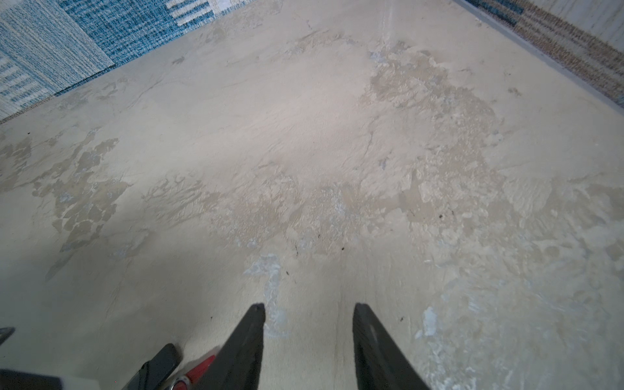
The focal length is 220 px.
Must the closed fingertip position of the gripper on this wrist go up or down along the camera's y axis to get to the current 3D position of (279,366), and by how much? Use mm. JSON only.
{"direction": "down", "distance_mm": 63}

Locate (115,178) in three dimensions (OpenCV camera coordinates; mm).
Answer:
(-241, -18, 273)

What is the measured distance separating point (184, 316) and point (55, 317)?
0.141 meters

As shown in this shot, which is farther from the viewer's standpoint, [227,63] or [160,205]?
[227,63]

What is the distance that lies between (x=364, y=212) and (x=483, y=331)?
0.104m

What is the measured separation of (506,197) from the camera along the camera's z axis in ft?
0.549

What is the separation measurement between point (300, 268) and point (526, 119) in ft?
0.752

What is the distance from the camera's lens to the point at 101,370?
178 mm

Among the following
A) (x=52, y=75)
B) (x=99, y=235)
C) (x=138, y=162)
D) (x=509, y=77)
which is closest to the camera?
(x=509, y=77)

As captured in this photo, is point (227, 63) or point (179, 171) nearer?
point (179, 171)

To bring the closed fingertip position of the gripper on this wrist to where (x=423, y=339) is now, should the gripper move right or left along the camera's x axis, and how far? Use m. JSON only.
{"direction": "right", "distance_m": 0.075}

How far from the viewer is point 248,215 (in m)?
0.210

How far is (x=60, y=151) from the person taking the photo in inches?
12.75

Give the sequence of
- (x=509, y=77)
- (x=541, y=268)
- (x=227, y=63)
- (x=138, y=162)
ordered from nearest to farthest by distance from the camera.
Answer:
1. (x=541, y=268)
2. (x=509, y=77)
3. (x=138, y=162)
4. (x=227, y=63)

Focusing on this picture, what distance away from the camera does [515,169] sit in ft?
0.573

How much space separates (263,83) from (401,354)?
29.9 cm

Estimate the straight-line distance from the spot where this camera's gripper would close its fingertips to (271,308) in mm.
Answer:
88

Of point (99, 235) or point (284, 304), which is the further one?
point (99, 235)

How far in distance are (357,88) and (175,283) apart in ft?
0.856

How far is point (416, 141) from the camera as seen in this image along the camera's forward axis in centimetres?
20.4

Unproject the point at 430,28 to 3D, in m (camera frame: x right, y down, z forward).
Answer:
(0.147, -0.186, 0.264)

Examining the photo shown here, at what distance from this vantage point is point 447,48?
24.4 centimetres

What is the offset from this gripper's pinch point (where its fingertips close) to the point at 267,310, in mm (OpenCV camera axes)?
(-32, 34, 76)

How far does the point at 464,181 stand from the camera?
0.588 ft

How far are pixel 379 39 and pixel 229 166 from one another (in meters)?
0.236

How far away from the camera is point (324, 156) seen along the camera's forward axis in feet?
0.719

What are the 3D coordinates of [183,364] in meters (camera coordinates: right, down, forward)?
(-0.096, 0.122, 0.167)
